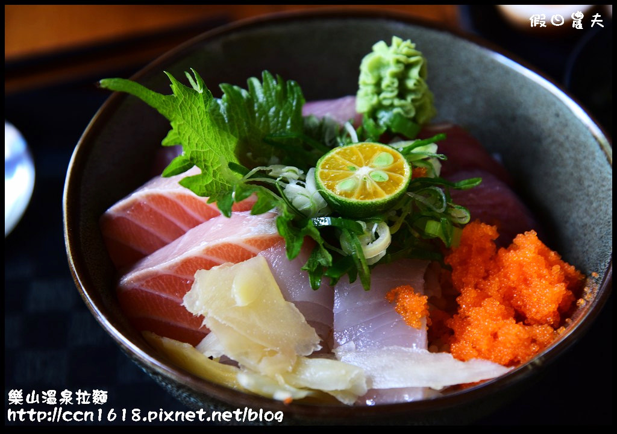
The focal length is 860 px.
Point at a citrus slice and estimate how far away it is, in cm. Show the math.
Position in the image: (363, 178)
Edge pixels: (317, 182), (411, 173)
Apparent size = √((411 − 317)² + (182 − 173)²) = 94 px
True size ≈ 2.6 cm
Distance from the camera = focal length × true size ÷ apparent size = 860 × 2.6 ÷ 94 = 23.8 cm
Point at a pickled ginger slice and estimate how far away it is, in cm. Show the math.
Position in the image: (416, 366)
Edge pixels: (337, 358), (507, 372)
Apparent size = √((507 − 337)² + (372 − 358)²) = 171 px
True size ≈ 4.5 cm
Distance from the camera = focal length × true size ÷ apparent size = 860 × 4.5 ÷ 171 = 22.6 cm
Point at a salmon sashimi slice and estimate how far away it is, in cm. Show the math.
Position in the image: (179, 270)
Edge pixels: (130, 319), (273, 213)
Apparent size = √((273 − 130)² + (319 − 213)²) = 178 px
True size ≈ 5.1 cm
Distance from the camera = focal length × true size ÷ apparent size = 860 × 5.1 ÷ 178 = 24.6 cm
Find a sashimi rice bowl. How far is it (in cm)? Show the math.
Position in the image: (338, 218)
Edge pixels: (65, 210), (609, 229)
Apparent size = √((609 − 65)² + (229 − 210)²) = 544 px
True size ≈ 15.8 cm
Distance from the camera = focal length × true size ÷ apparent size = 860 × 15.8 ÷ 544 = 25.0 cm
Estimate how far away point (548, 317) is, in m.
0.236
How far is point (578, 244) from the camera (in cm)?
26.7
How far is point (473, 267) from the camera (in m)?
0.246
